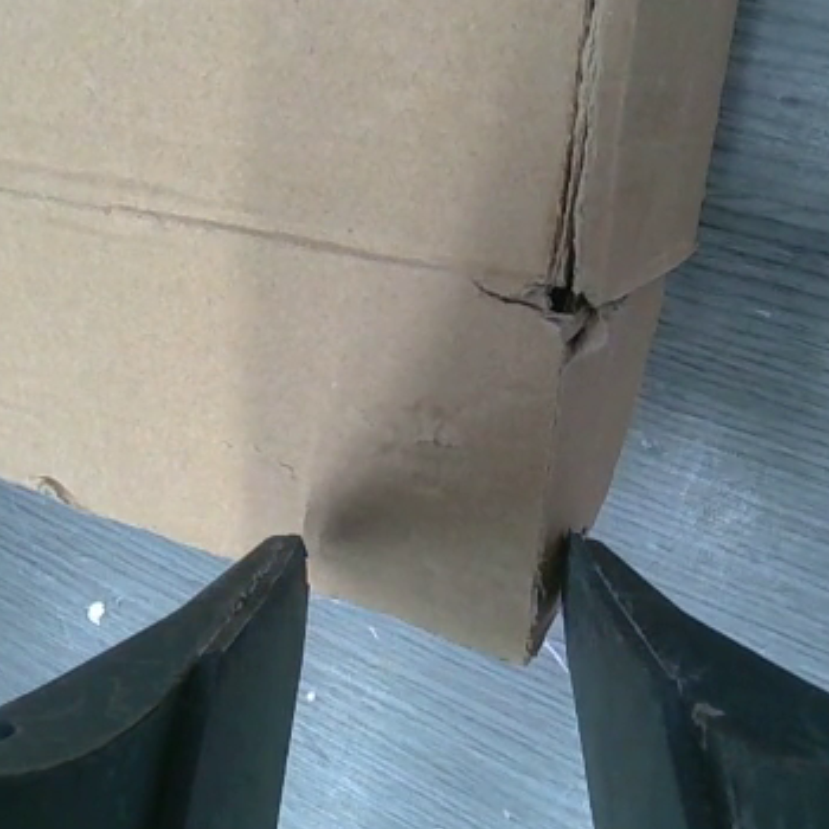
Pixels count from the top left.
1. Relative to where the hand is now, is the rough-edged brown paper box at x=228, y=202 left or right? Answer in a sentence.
The lateral correction needed for the rough-edged brown paper box is to the left.
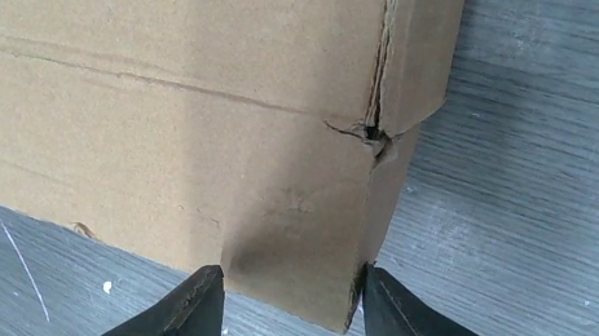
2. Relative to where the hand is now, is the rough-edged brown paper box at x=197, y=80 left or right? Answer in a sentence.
The lateral correction needed for the rough-edged brown paper box is to the left.
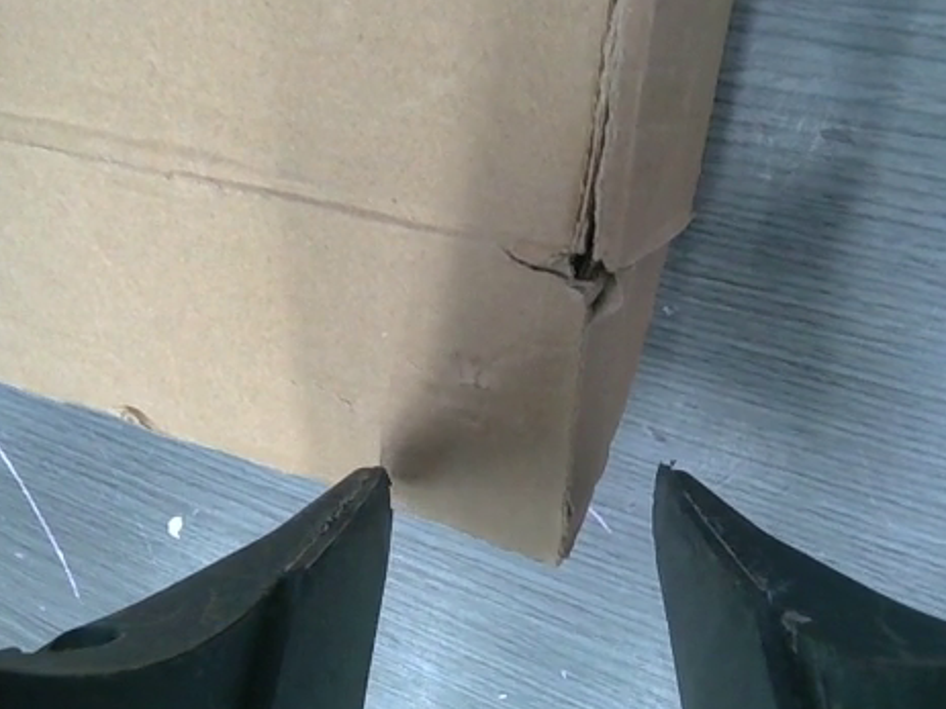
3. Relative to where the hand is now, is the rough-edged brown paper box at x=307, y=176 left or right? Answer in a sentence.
The lateral correction needed for the rough-edged brown paper box is to the left.
